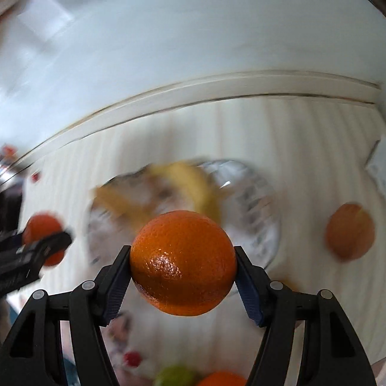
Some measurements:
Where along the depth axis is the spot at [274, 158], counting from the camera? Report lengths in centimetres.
roughly 22.9 centimetres
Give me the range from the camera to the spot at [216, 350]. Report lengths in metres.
roughly 0.177 metres
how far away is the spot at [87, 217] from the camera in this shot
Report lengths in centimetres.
roughly 29.6 centimetres
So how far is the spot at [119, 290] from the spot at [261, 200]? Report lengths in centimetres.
roughly 17.6 centimetres
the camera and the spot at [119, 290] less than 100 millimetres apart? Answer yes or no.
yes
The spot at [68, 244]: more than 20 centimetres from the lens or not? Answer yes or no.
no
